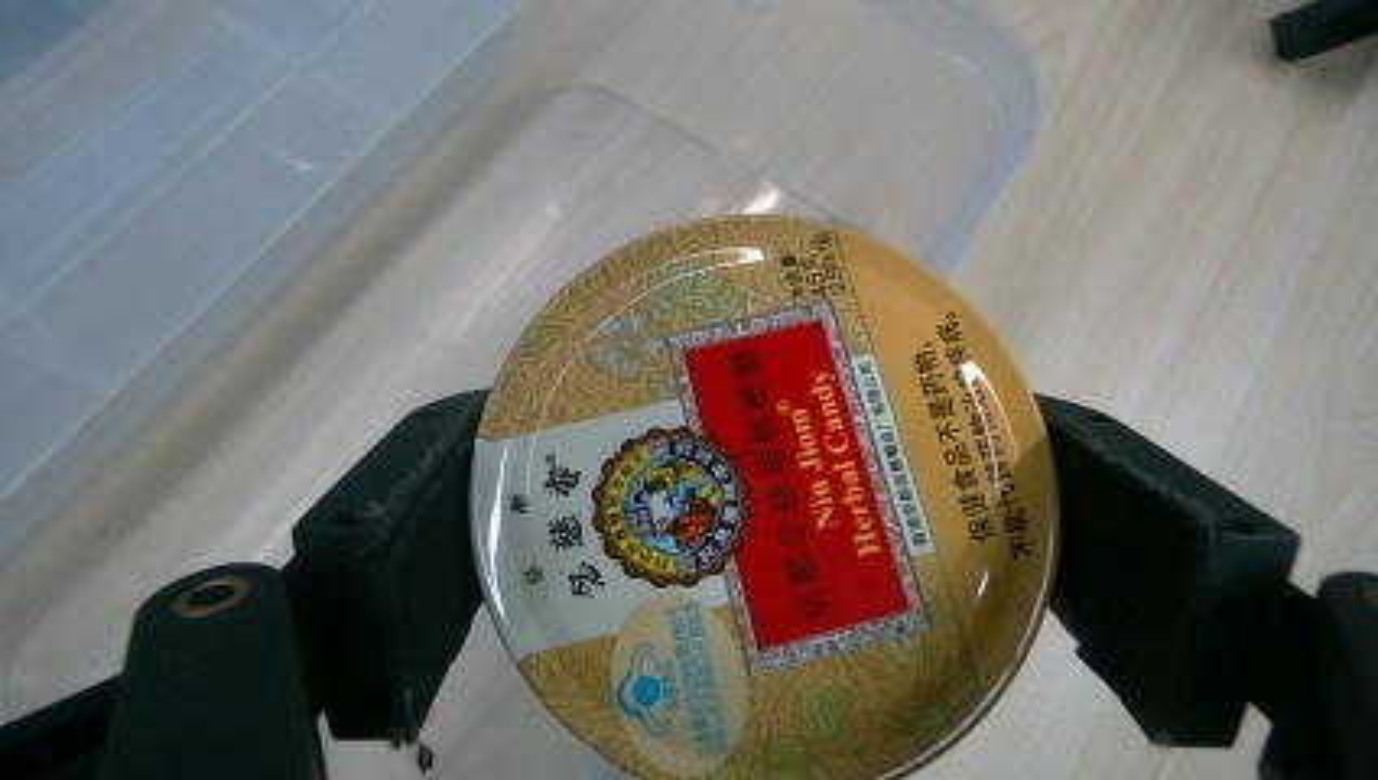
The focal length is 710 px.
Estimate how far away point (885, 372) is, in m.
0.08
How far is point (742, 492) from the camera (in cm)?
8.0
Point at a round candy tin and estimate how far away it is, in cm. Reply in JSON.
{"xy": [768, 489], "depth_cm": 8.0}
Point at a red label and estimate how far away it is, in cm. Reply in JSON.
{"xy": [817, 560], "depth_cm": 7.8}
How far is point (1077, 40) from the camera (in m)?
0.32
